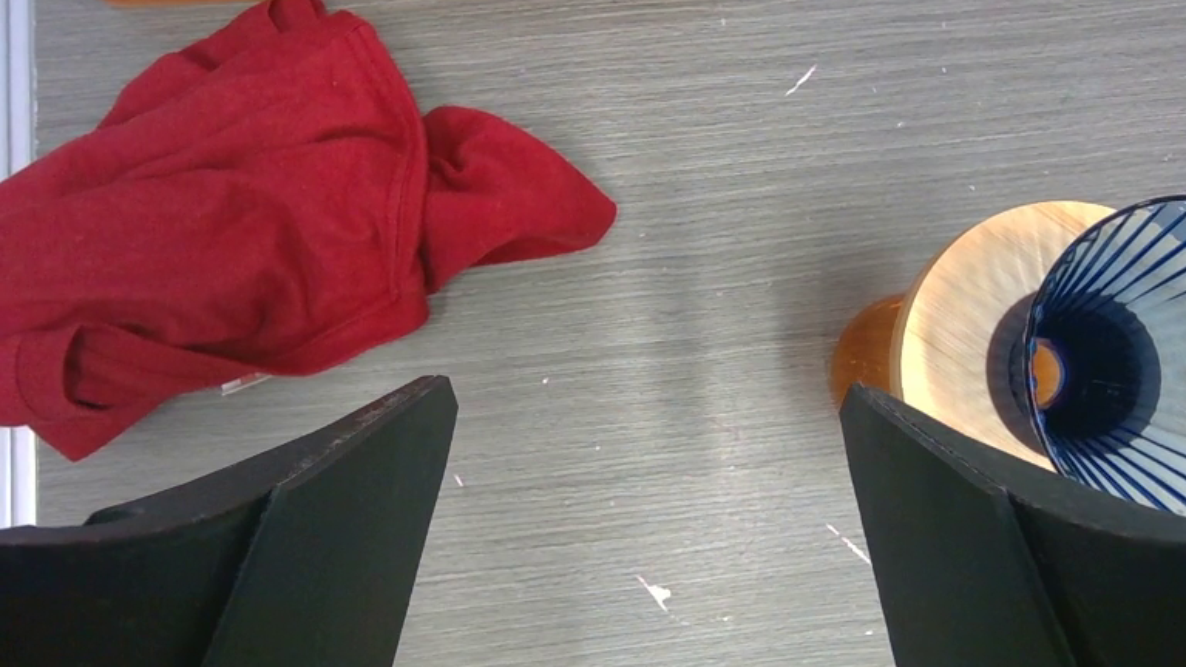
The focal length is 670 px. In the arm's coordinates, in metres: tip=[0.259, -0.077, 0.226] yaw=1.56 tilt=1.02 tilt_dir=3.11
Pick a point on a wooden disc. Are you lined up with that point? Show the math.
Wooden disc: pixel (970, 294)
Spot straight below the gripper: (635, 408)
Gap right in the image ≈ 0.113 m
Gap up in the image ≈ 0.036 m
Image right, in the arm's axes = (cos(yaw), sin(yaw)) = (cos(1.56), sin(1.56)) = (0.011, 1.000)
Image up, in the arm's axes = (-sin(yaw), cos(yaw)) = (-1.000, 0.011)
Move = gap right × image right + gap up × image up = 0.113 × (0.011, 1.000) + 0.036 × (-1.000, 0.011) = (-0.035, 0.113) m
Goal = tip + move = (0.259, -0.077) + (-0.035, 0.113) = (0.224, 0.036) m
Length of the move = √((-0.035)² + 0.113²) = 0.118 m
Lined up (within 0.02 m)? 0.118 ≥ 0.02, so no
